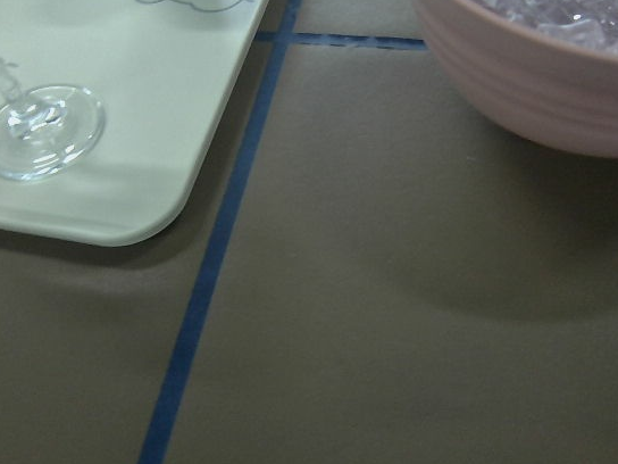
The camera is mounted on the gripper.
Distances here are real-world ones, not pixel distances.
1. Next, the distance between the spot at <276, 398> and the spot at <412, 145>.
5.7 inches
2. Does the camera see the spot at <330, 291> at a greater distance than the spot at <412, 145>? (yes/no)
No
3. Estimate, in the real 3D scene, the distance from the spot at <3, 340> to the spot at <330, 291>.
5.9 inches
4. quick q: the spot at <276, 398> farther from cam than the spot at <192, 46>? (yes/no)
No
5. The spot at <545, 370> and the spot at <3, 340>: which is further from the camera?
The spot at <3, 340>
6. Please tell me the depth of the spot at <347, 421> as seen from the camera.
8.2 inches
